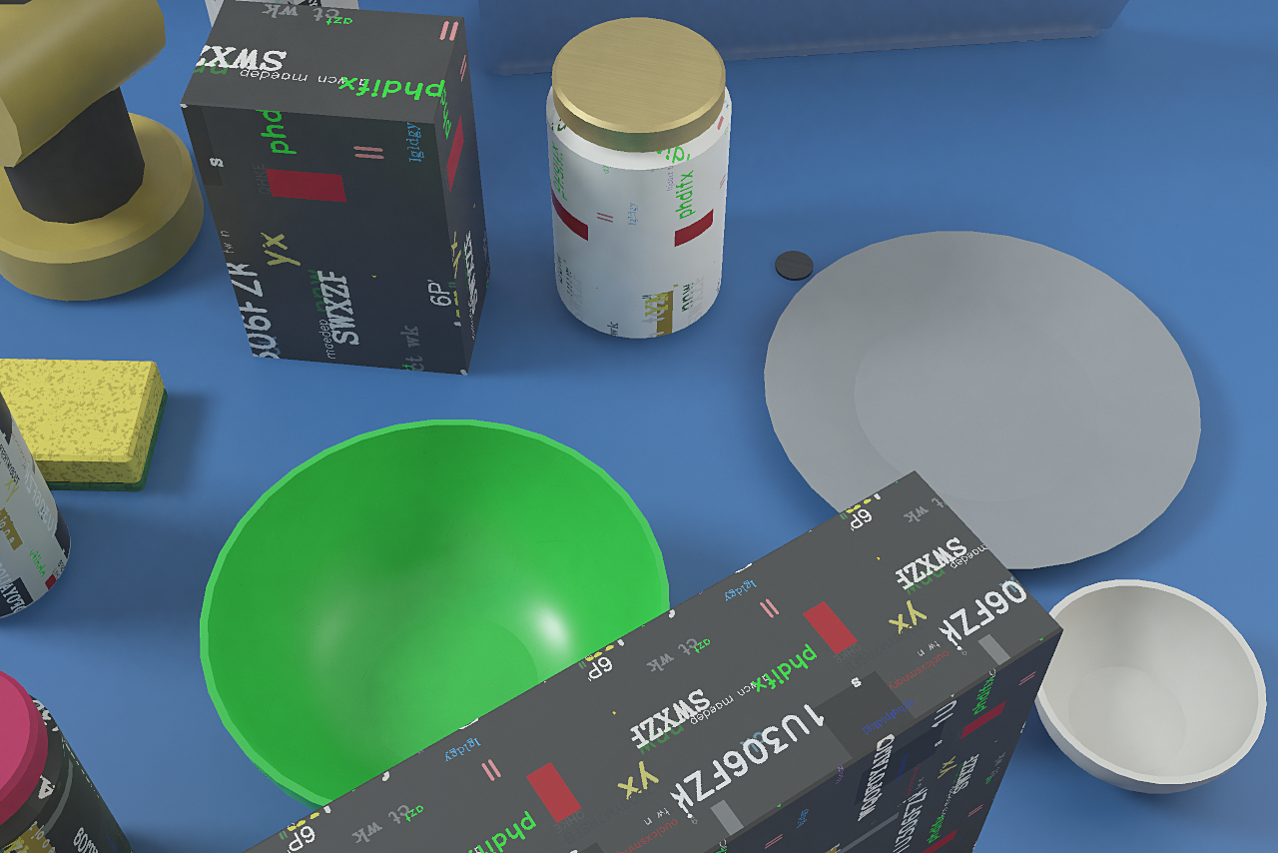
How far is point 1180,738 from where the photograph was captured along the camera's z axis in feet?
2.16

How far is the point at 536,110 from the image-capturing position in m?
0.89

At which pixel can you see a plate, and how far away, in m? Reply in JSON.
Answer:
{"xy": [986, 392], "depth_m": 0.768}

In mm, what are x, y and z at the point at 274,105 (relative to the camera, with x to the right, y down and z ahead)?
(-148, -130, 657)

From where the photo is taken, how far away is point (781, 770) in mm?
355

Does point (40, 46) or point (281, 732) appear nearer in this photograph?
point (281, 732)

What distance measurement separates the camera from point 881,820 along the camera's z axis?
0.40m

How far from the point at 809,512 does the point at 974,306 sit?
0.15 meters

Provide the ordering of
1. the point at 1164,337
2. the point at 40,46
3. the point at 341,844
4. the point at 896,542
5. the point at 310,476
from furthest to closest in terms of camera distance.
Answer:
the point at 1164,337
the point at 40,46
the point at 310,476
the point at 896,542
the point at 341,844

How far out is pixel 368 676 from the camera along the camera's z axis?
675mm

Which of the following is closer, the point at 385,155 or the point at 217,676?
the point at 217,676

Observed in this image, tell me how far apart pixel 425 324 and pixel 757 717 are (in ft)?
1.39

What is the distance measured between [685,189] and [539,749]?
0.40 meters

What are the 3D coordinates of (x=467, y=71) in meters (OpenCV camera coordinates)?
(-0.075, -0.156, 0.711)

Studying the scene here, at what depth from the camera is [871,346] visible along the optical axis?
78.5 cm

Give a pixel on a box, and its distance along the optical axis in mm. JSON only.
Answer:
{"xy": [344, 182], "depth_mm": 684}

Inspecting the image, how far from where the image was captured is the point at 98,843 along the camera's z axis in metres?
0.57

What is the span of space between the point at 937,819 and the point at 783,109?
0.54 meters

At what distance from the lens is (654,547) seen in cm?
63.3
